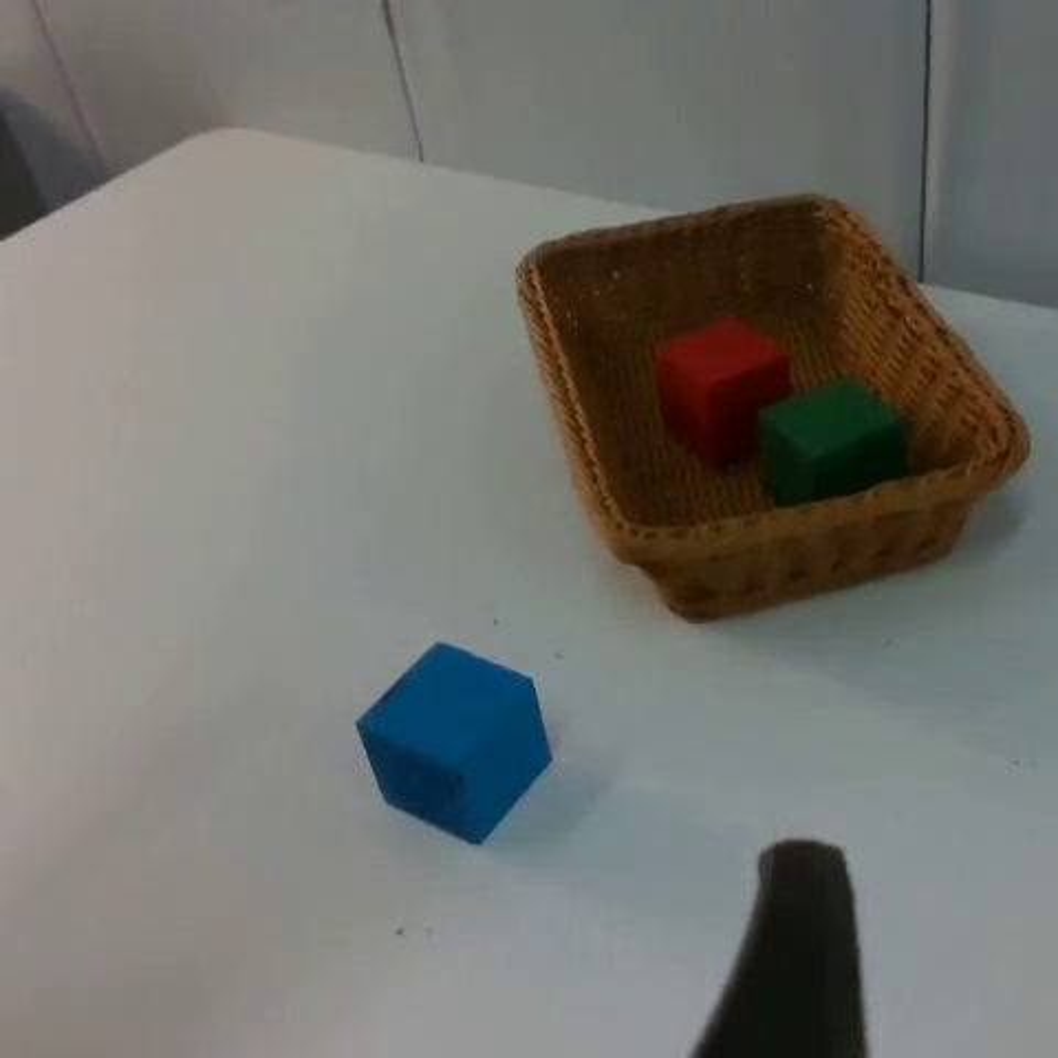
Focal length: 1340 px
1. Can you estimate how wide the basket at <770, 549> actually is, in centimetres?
19.4 cm
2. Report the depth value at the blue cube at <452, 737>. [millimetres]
496 mm
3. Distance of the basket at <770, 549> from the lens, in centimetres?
56.2 cm
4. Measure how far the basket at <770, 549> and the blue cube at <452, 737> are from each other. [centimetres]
15.4 cm
